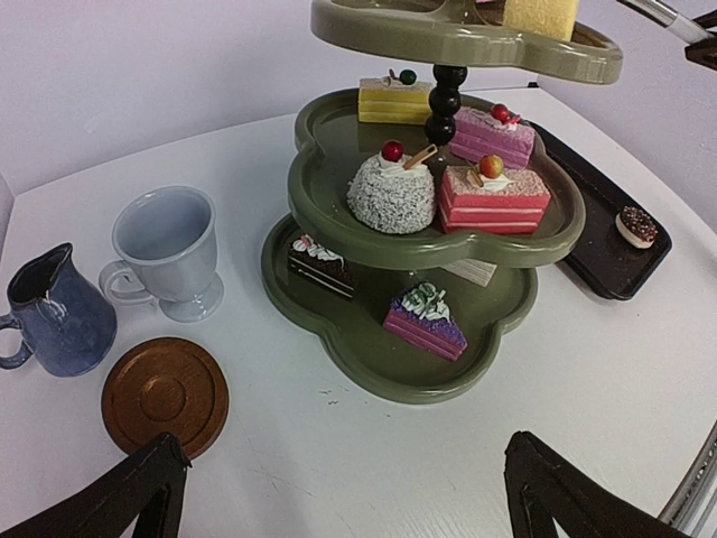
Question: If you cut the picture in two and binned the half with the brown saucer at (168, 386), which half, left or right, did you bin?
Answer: left

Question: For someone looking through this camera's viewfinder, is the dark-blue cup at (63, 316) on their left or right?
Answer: left

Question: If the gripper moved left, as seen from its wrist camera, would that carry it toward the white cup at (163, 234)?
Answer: yes

